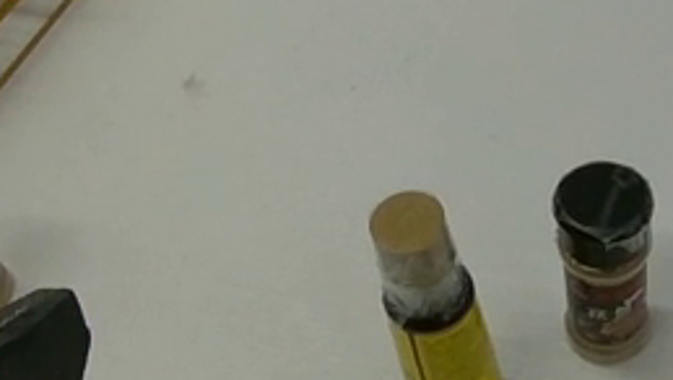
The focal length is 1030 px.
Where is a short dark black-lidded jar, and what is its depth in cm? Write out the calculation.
Location: (604, 201)
Edges: (565, 262), (645, 262)
Size in pixels = 645 - 565 = 80 px
True size ≈ 3.3 cm
Depth = focal length × true size / size in pixels = 1030 × 3.3 / 80 = 42.5 cm
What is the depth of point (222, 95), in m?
0.645
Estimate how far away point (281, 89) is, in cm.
63.7
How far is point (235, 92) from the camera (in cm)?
64.3
